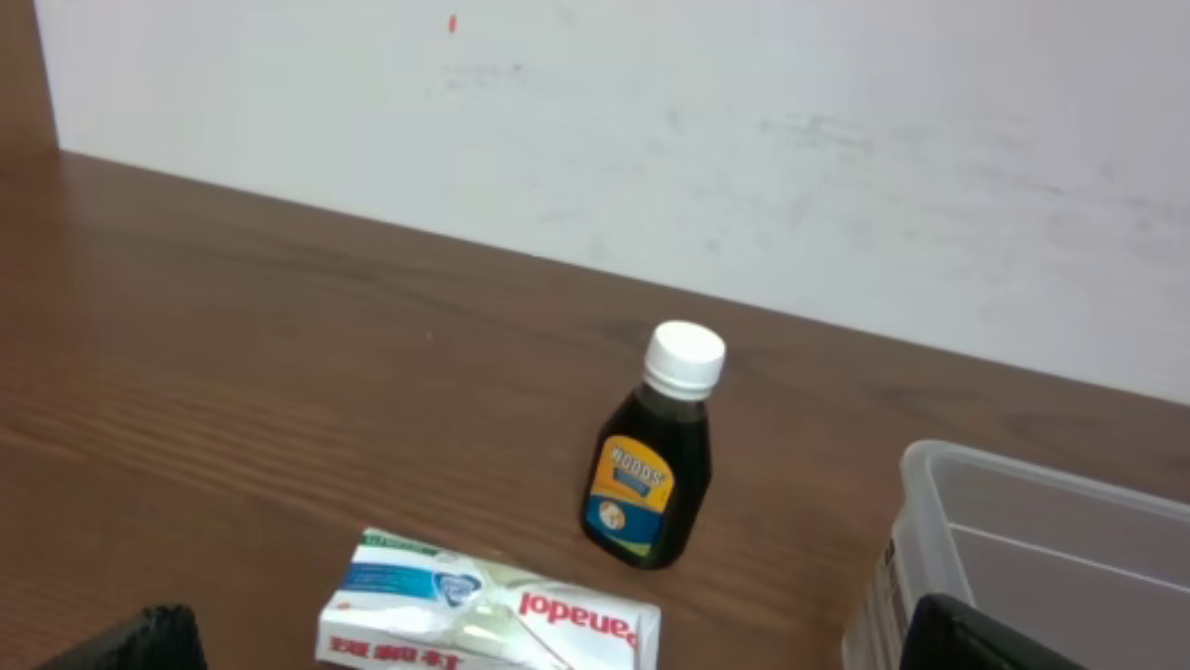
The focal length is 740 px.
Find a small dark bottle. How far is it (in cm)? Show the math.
Position in the image: (650, 478)
Edges: (602, 430), (710, 456)
Apparent span = √((710 − 602)² + (456 − 430)²) = 111 px
Real span ≈ 4.7 cm
Depth = focal length × real span / apparent span = 740 × 4.7 / 111 = 31.3 cm
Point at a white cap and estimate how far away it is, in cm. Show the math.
Position in the image: (680, 364)
Edges: (647, 350), (719, 371)
Apparent span = √((719 − 647)² + (371 − 350)²) = 75 px
Real span ≈ 2.9 cm
Depth = focal length × real span / apparent span = 740 × 2.9 / 75 = 28.6 cm
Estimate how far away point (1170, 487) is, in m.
0.474
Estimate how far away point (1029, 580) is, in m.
0.291
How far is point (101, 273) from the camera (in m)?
0.495
